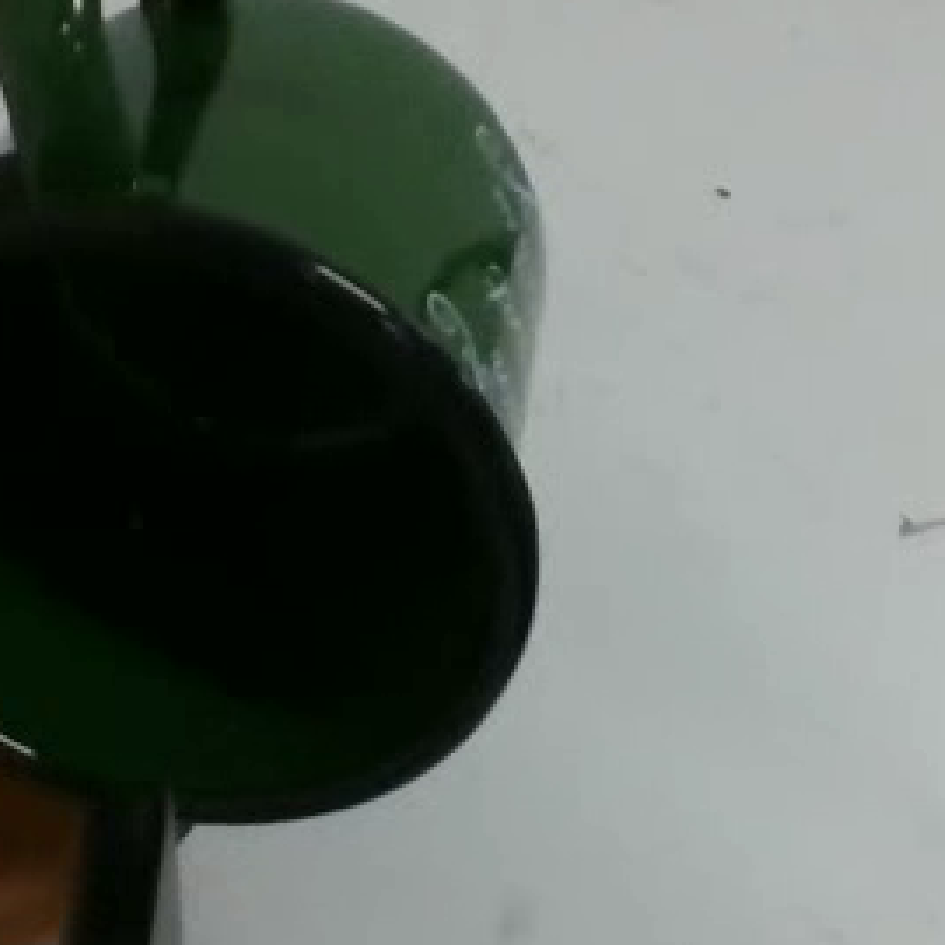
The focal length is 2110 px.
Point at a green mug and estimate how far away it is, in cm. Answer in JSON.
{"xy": [162, 495], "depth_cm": 29.0}
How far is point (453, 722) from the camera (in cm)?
25.0
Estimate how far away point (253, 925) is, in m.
0.325
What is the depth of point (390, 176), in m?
0.237
